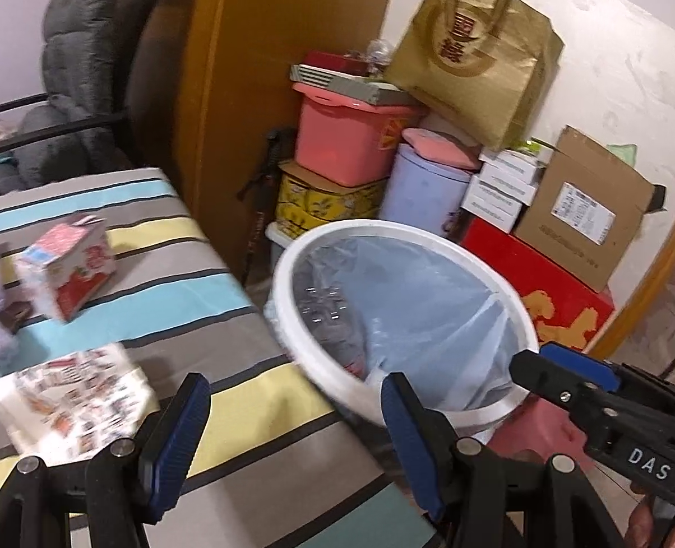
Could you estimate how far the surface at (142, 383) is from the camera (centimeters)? 15.0 centimeters
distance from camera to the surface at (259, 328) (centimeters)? 24.2 centimeters
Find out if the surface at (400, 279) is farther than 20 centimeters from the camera yes
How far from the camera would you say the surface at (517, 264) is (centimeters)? 68.1 centimeters
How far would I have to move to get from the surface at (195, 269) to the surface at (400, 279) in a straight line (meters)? 0.229 meters
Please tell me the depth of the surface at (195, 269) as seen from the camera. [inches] 10.7 inches
